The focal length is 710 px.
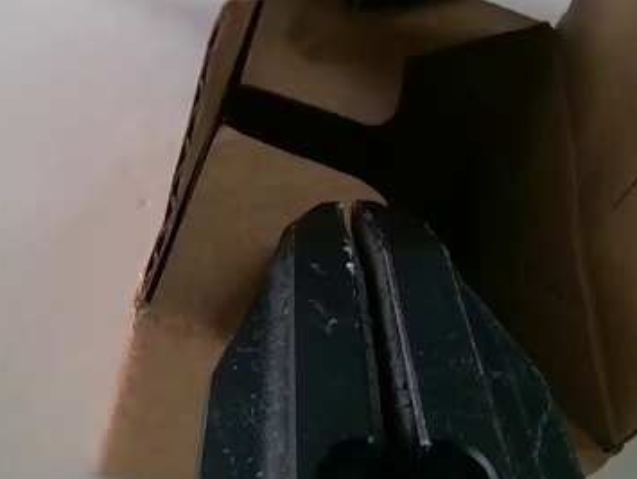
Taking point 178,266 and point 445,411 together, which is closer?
point 445,411

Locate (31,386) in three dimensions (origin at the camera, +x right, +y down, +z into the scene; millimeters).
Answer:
(-52, 27, 129)

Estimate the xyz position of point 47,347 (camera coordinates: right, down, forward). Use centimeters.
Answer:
(-5.1, 2.0, 13.4)

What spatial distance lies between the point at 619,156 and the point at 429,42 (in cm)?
5.6

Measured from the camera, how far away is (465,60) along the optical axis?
0.150 metres

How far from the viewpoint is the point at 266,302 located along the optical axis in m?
0.073

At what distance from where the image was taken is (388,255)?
0.248 feet

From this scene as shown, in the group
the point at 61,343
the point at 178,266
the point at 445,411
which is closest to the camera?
the point at 445,411

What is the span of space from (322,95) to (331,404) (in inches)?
3.49

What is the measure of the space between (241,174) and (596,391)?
0.056m

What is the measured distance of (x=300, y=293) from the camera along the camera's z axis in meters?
0.071

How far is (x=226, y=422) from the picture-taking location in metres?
0.062

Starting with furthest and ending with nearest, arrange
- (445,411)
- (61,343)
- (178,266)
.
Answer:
1. (61,343)
2. (178,266)
3. (445,411)

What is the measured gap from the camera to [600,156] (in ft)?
0.354

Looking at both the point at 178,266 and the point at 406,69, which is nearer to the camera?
the point at 178,266

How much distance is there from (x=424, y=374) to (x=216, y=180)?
46 millimetres

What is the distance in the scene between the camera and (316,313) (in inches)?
2.68

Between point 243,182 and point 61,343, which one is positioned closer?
point 243,182

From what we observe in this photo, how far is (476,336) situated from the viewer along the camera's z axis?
2.64 inches

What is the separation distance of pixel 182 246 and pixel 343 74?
6.1cm

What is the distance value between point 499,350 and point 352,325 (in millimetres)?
14

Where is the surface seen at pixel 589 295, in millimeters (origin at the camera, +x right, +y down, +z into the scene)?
(39, 8, 104)

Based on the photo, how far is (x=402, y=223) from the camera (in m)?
0.084
